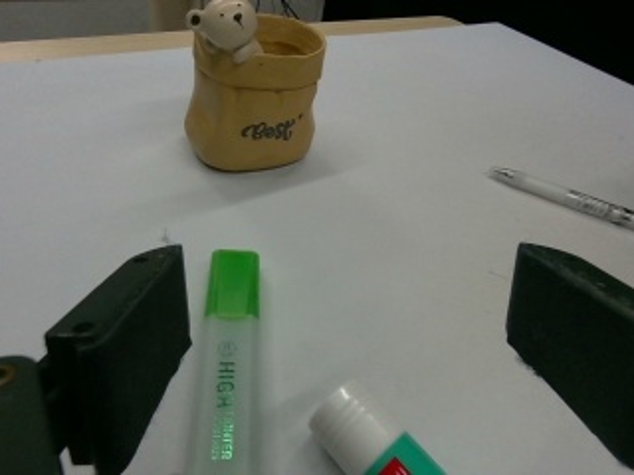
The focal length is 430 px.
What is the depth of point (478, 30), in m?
0.60
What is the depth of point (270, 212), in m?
0.26
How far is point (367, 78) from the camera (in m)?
0.42
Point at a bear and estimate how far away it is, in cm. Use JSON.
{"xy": [222, 22], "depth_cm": 21.1}
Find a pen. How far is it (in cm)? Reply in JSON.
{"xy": [569, 198], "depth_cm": 30.5}
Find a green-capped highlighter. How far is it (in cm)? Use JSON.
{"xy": [222, 454], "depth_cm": 14.6}
